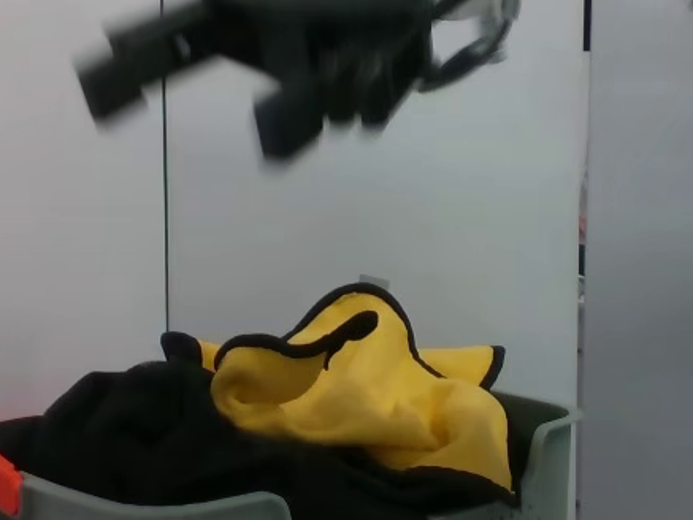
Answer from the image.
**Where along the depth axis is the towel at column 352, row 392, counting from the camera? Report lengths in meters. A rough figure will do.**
0.61 m

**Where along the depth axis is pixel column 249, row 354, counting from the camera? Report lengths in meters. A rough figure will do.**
0.60 m

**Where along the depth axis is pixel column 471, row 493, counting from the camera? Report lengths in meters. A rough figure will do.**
0.57 m

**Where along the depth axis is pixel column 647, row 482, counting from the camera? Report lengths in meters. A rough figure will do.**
1.51 m

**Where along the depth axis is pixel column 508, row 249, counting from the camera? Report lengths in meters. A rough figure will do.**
0.91 m

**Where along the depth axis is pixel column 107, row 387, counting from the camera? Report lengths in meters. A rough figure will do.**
0.62 m

